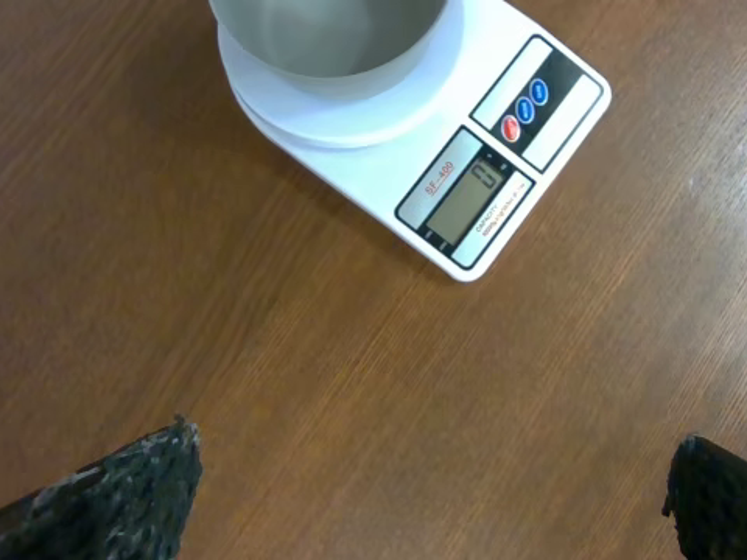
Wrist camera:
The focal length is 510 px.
- lateral gap from the jaws to the scale at pixel (x=444, y=150): right by 0.1 cm
- the display at pixel (x=481, y=179) left/right of gripper: right
- the scale at pixel (x=444, y=150) along-axis offset from the gripper tips: 22.8 cm
